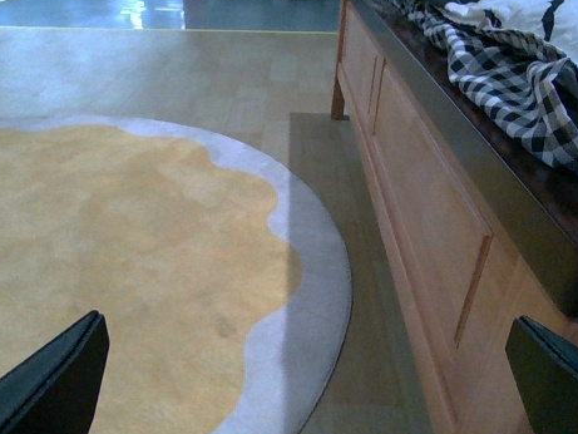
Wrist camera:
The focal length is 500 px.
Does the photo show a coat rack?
No.
the depth at point (263, 256) (inches)? A rough figure will do. Don't use digits.
Thirty-eight inches.
Can you see the yellow rug?
Yes.
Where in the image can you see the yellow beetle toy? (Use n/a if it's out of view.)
n/a
